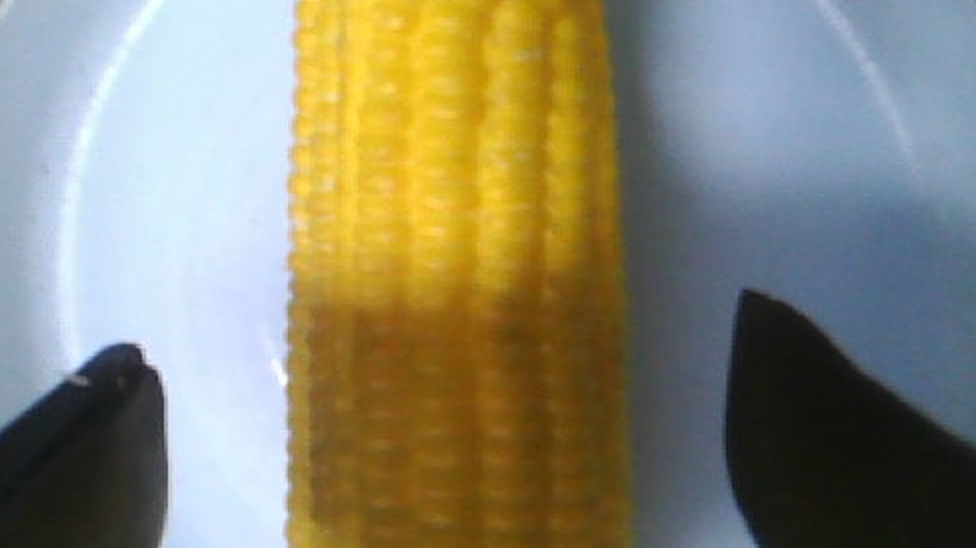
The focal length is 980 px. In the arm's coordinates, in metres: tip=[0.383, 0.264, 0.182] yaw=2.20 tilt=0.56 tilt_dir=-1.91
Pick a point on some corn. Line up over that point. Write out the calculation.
Corn: pixel (461, 451)
Going straight down, the gripper lands at: (481, 397)
Gap right in the image ≈ -0.003 m
Gap up in the image ≈ -0.006 m
Image right, in the arm's axes = (cos(yaw), sin(yaw)) = (cos(2.20), sin(2.20)) = (-0.589, 0.808)
Image up, in the arm's axes = (-sin(yaw), cos(yaw)) = (-0.808, -0.589)
Move = gap right × image right + gap up × image up = -0.003 × (-0.589, 0.808) + (-0.006) × (-0.808, -0.589) = (0.007, 0.001) m
Goal = tip + move = (0.383, 0.264) + (0.007, 0.001) = (0.390, 0.265) m
Length of the move = √(0.007² + 0.001²) = 0.007 m
Lined up before moving (within 0.02 m)? 0.007 < 0.02, so yes
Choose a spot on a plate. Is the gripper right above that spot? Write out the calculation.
Plate: pixel (833, 141)
Going straight down, the gripper lands at: (481, 397)
Gap right in the image ≈ 0.043 m
Gap up in the image ≈ 0.034 m
Image right, in the arm's axes = (cos(yaw), sin(yaw)) = (cos(2.20), sin(2.20)) = (-0.589, 0.808)
Image up, in the arm's axes = (-sin(yaw), cos(yaw)) = (-0.808, -0.589)
Move = gap right × image right + gap up × image up = 0.043 × (-0.589, 0.808) + 0.034 × (-0.808, -0.589) = (-0.053, 0.015) m
Goal = tip + move = (0.383, 0.264) + (-0.053, 0.015) = (0.330, 0.279) m
Length of the move = √((-0.053)² + 0.015²) = 0.055 m
Lined up (within 0.02 m)? 0.055 ≥ 0.02, so no
